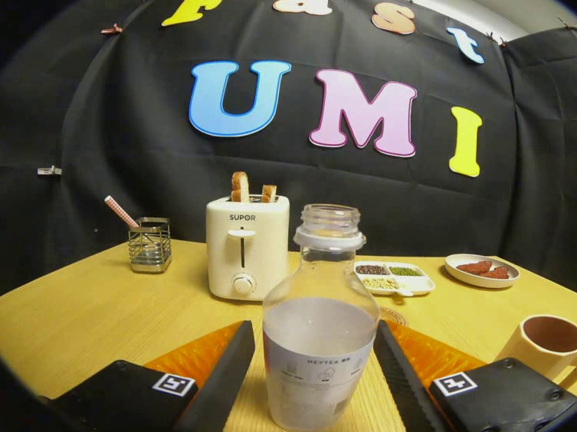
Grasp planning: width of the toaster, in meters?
0.110m.
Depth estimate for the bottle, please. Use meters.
0.108m.
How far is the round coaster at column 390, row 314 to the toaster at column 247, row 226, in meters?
0.252m.
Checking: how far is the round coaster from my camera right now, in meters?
0.344m.
